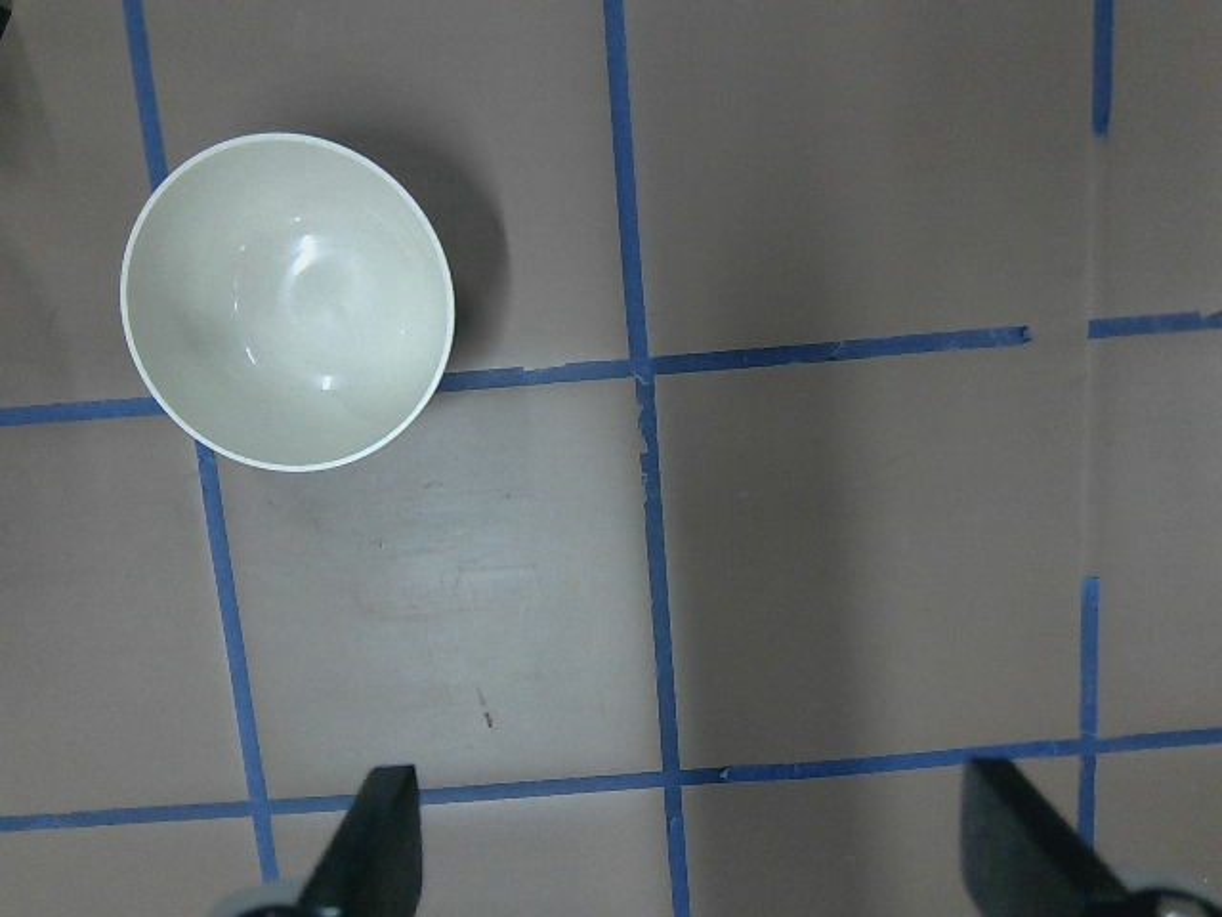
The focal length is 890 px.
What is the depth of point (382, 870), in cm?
12.5
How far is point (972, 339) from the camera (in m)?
0.471
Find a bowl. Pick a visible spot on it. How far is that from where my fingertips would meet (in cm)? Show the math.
Where the fingertips would meet: at (684, 779), depth ≈ 16.0 cm
Bowl: at (287, 291), depth ≈ 46.8 cm
Ahead = object depth - fingertip depth = 46.8 - 16.0 = 30.8 cm
Right of the fingertips ≈ -18.6 cm
Down from the fingertips ≈ -14.8 cm
Straight-line distance = √(ahead² + right² + down²) = √(30.8² + (-18.6)² + (-14.8)²) = 38.9 cm
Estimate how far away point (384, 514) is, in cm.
49.1
